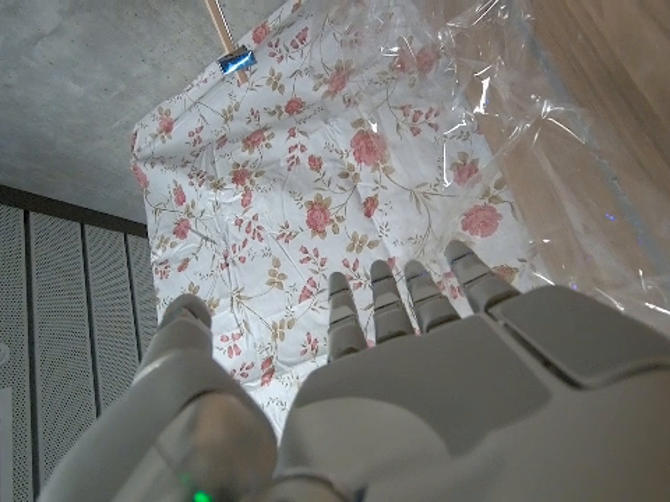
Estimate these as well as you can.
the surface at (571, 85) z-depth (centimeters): 26.5
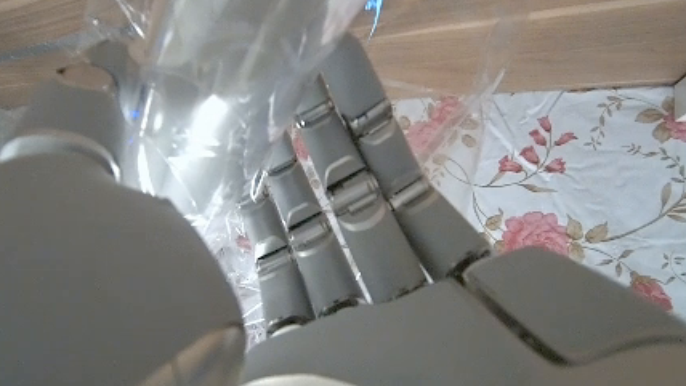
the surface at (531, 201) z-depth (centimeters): 52.7
